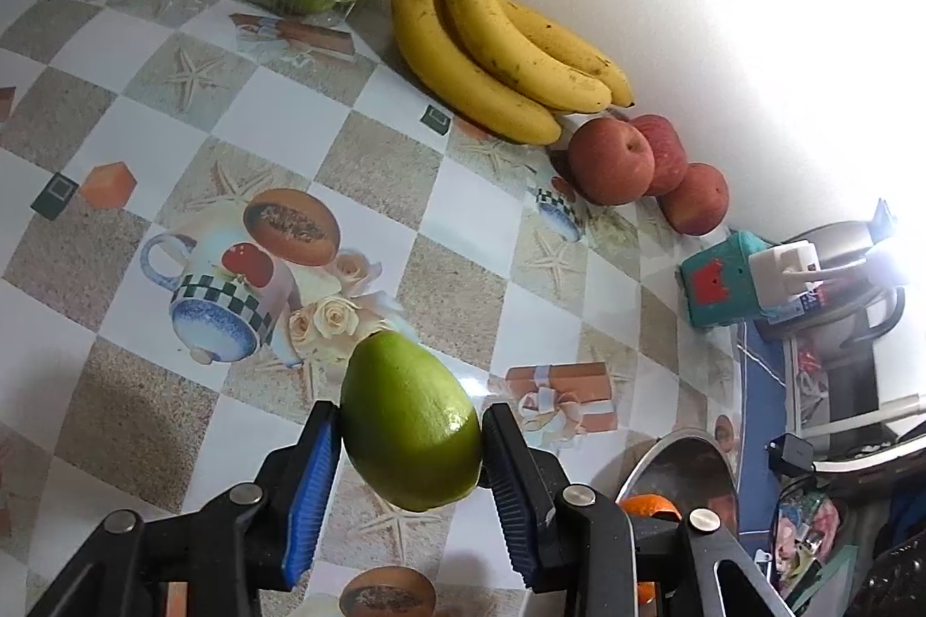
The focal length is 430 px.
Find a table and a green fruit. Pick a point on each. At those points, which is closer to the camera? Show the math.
Table: pixel (46, 324), depth ≈ 15.1 cm
Green fruit: pixel (410, 423), depth ≈ 10.5 cm
Compare the depths: 10.5 < 15.1
Closer to the camera: green fruit
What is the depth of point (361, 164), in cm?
24.3
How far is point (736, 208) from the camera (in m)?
0.437
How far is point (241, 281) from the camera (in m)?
0.198
